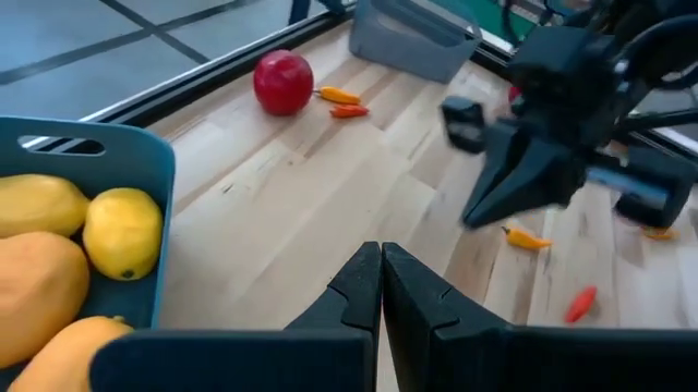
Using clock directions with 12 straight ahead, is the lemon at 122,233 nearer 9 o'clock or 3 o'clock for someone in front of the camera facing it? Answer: 3 o'clock
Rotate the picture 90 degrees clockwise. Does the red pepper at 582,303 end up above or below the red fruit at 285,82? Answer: below
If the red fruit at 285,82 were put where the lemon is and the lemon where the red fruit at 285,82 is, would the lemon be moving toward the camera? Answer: no
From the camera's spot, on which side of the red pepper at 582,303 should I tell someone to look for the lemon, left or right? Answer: left
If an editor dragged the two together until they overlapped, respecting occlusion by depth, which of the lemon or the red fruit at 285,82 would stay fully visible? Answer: the lemon
